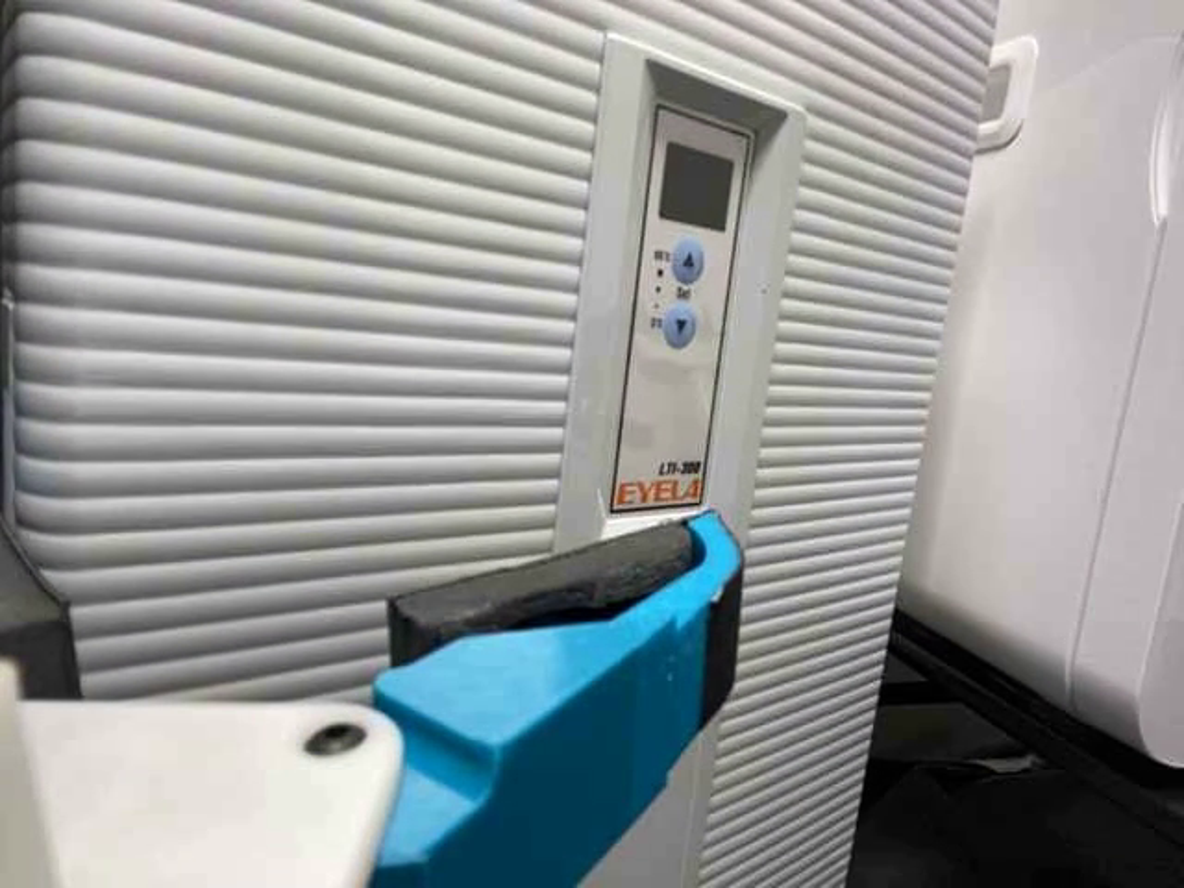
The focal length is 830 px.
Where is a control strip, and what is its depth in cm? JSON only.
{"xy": [689, 370], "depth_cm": 24.7}
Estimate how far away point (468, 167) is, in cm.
19.2
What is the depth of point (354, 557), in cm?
19.3
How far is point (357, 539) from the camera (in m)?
0.192
